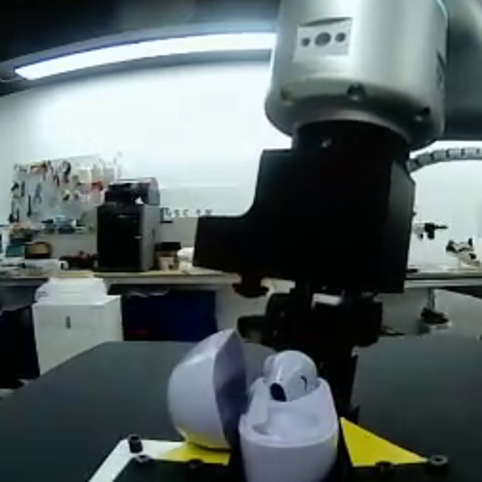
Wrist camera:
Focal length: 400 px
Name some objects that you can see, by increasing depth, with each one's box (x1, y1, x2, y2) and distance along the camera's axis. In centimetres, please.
- white wireless earbud: [263, 351, 318, 402]; 10.7 cm
- black coffee machine: [97, 179, 160, 272]; 253.6 cm

